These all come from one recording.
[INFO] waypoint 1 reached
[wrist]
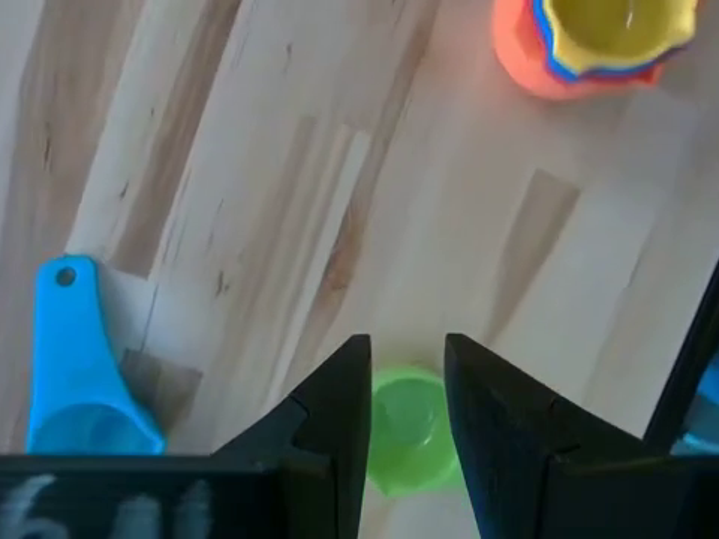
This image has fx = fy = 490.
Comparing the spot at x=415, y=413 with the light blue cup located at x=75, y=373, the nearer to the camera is the light blue cup located at x=75, y=373.
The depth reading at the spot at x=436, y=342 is 11 in.
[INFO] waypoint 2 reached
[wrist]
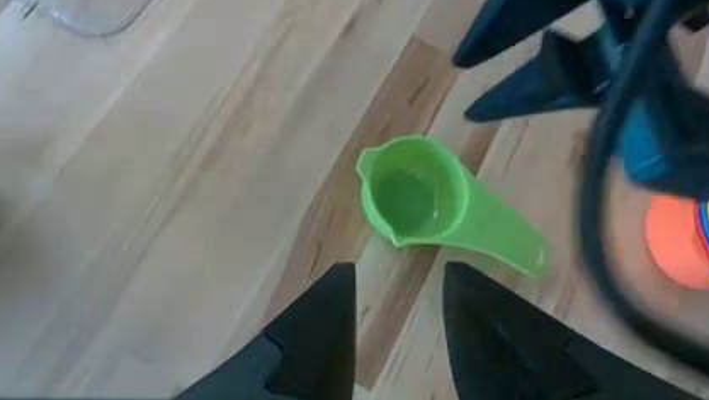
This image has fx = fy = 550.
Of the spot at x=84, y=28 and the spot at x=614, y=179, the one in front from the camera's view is the spot at x=84, y=28.
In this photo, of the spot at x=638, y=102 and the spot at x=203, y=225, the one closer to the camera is the spot at x=638, y=102.
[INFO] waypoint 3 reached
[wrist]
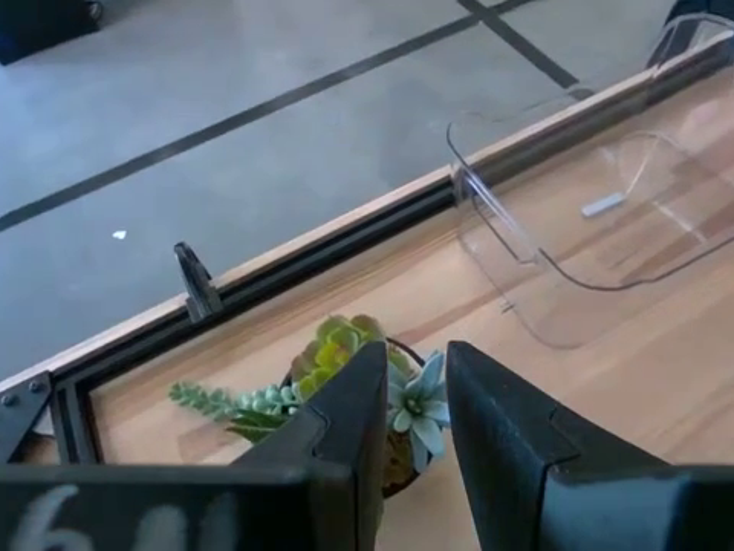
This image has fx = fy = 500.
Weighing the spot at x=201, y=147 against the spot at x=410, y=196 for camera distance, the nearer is the spot at x=410, y=196.
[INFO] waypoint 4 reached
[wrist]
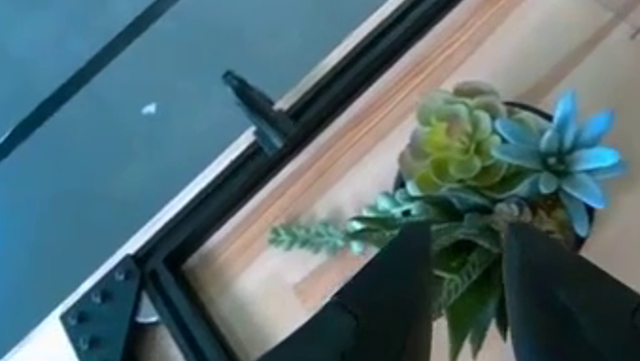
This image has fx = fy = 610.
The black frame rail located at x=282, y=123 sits 16 in from the camera.
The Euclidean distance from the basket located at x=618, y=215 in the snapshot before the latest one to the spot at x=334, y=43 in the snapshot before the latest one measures 76 in.
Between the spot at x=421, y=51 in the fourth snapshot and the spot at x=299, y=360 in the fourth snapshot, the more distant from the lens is the spot at x=421, y=51 in the fourth snapshot.
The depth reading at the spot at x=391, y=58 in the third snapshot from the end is 15 in.
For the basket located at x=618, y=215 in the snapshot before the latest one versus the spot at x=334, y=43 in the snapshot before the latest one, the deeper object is the spot at x=334, y=43 in the snapshot before the latest one.
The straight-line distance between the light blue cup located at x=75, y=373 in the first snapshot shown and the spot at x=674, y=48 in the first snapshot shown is 13 in.
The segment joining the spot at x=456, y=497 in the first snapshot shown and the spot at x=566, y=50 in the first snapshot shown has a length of 10 in.
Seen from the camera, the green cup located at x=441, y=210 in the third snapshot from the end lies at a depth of 14 in.
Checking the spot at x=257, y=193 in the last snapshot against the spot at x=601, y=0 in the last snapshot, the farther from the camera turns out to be the spot at x=257, y=193 in the last snapshot.
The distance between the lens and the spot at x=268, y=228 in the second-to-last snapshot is 62 in.
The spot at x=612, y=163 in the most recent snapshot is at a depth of 9 in.
